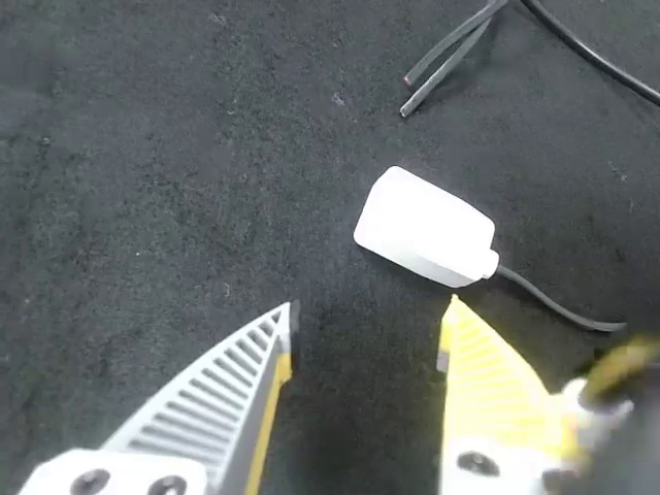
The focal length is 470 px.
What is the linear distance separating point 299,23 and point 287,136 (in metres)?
0.063

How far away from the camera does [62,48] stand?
18.7cm

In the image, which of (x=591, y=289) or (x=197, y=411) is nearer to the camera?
(x=197, y=411)

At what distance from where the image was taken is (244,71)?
20.4cm

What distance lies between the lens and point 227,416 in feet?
0.286

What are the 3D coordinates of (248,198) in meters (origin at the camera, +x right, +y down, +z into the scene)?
(-0.028, -0.017, 0.183)

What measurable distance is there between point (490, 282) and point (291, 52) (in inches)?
5.28

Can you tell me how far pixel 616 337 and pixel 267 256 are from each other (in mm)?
154

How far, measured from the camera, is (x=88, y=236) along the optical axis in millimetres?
164

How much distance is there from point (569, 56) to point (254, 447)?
26.5cm

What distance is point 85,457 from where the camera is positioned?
0.073 m

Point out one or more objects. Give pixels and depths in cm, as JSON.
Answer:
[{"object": "white two-prong plug", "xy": [423, 226], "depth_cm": 17.4}]

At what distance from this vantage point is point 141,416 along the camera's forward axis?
0.279 ft

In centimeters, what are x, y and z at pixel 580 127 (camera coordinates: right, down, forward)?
(13.3, -5.9, 24.1)

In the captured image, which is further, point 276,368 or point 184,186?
point 184,186

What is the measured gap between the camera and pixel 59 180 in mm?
168

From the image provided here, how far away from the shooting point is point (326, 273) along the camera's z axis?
0.593ft

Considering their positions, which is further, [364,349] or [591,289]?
[591,289]
